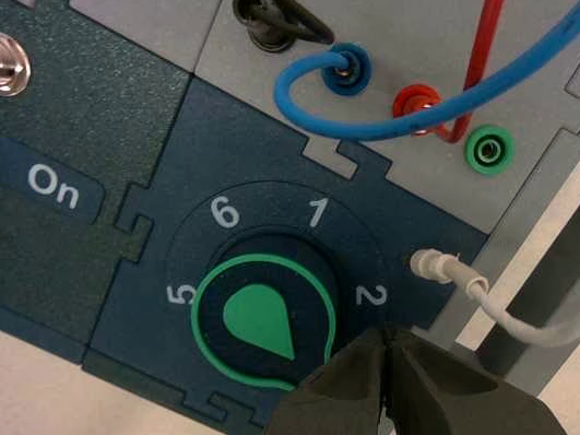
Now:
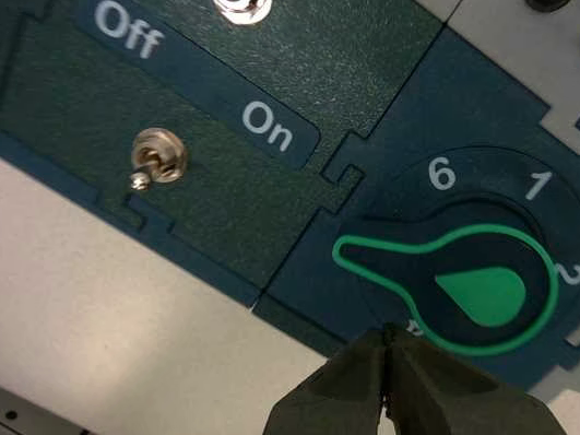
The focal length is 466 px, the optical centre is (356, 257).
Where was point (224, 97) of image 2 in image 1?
[6, 164]
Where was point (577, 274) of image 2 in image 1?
[381, 295]
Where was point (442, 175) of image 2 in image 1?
[226, 213]
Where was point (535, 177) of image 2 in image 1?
[314, 205]
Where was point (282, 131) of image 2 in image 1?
[68, 189]
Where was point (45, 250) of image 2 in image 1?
out of view
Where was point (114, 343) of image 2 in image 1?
[14, 418]
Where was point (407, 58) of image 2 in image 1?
[166, 109]
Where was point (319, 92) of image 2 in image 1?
[93, 149]
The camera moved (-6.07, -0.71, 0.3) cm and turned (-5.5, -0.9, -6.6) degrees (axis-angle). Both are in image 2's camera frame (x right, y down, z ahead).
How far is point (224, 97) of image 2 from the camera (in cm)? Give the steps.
In image 1: (6, 164)
Lens distortion: small
With the camera's turn undone = (6, 164) rotated by (5.5, 0.9, 6.6) degrees = (23, 78)
Disparity in x = 23 - 224 = -201 px
Pixels from centre = 23 - 356 = -333 px
Depth = (focal length * move right - pixels from centre * move ahead) / disparity = (466 * (-6.07) - (-333) * 0.3) / (-201) = (-2828.62 - (-99.9)) / (-201) = -2728.72 / (-201) = 13.6 cm
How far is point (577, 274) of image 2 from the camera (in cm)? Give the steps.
In image 1: (381, 295)
Lens distortion: small
With the camera's turn undone = (381, 295) rotated by (5.5, 0.9, 6.6) degrees = (386, 253)
Disparity in x = 386 - 577 = -191 px
Pixels from centre = 386 - 356 = 30 px
Depth = (focal length * move right - pixels from centre * move ahead) / disparity = (466 * (-6.07) - 30 * 0.3) / (-191) = (-2828.62 - 9) / (-191) = -2837.62 / (-191) = 14.9 cm
